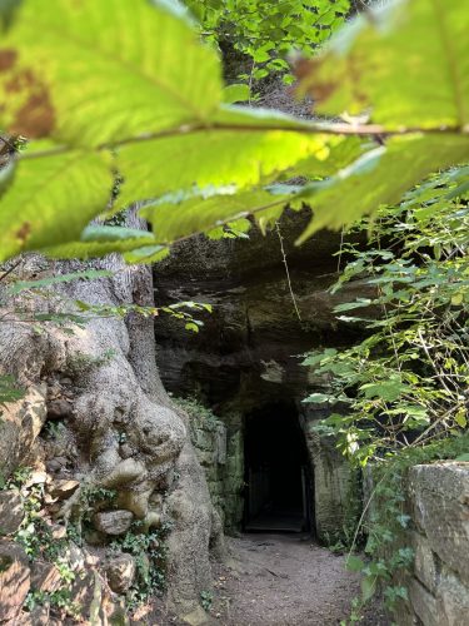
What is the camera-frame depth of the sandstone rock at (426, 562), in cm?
196.8
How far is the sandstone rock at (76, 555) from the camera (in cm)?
259.6
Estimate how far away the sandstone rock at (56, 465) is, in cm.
275.0
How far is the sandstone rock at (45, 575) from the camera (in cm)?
231.6
